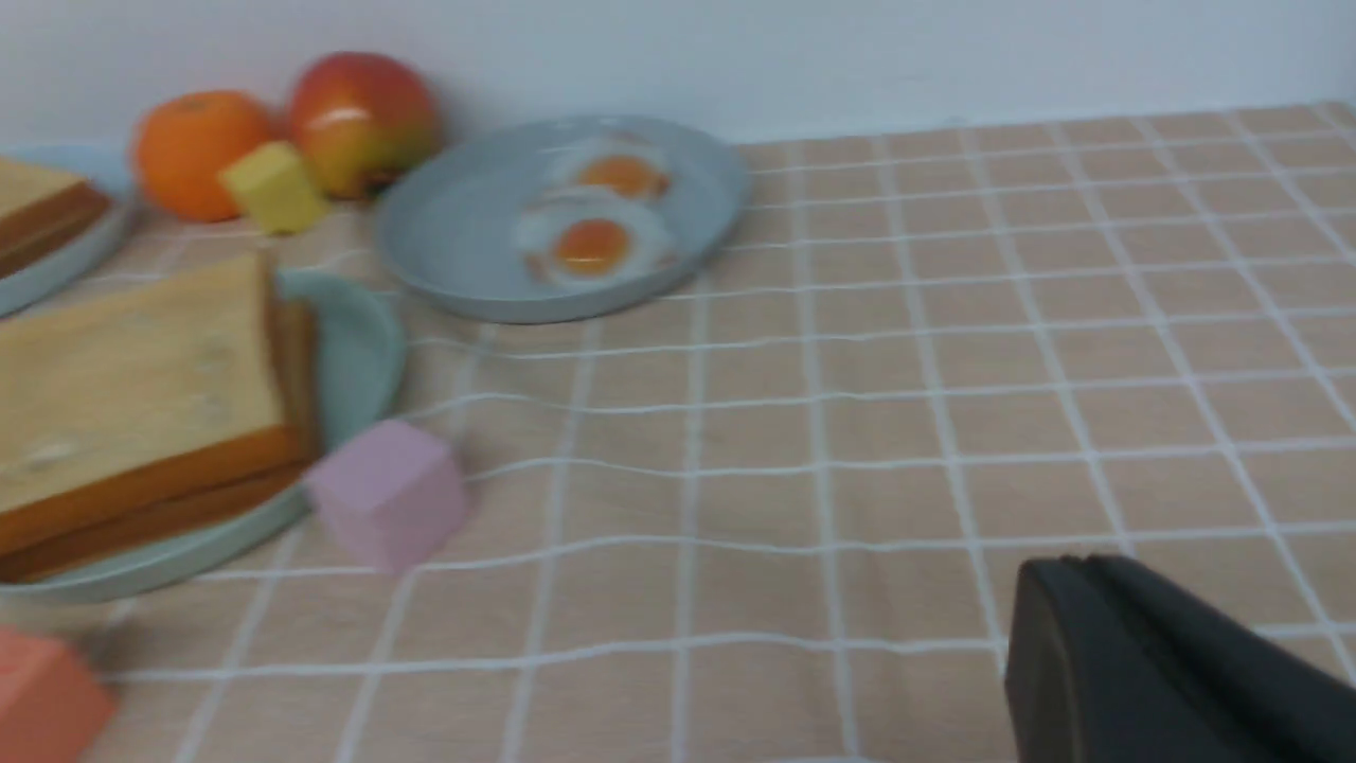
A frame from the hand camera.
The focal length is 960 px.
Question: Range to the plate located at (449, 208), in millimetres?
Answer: 517 mm

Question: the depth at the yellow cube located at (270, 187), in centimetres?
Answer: 49.7 cm

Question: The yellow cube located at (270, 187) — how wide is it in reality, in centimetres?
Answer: 3.8 cm

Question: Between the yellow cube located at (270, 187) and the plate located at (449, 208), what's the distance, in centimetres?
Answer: 8.9 cm

